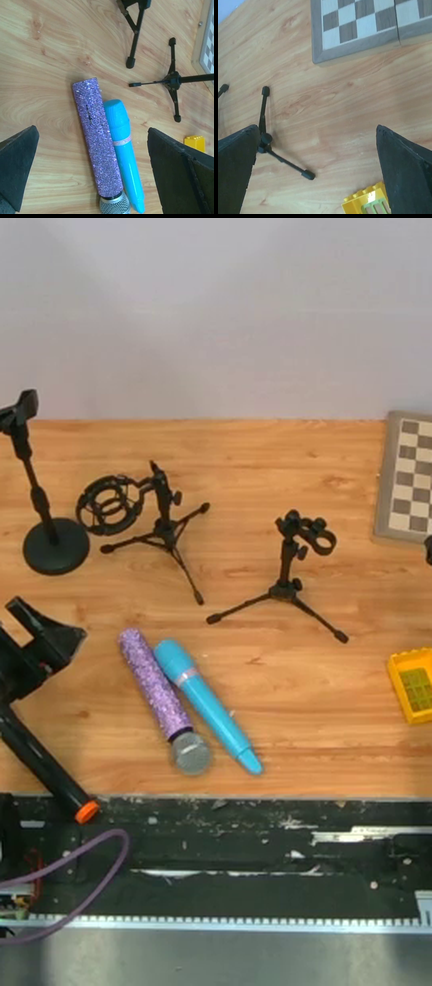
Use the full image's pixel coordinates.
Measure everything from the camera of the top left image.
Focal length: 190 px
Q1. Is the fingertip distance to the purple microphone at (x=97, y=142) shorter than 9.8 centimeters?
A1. Nope.

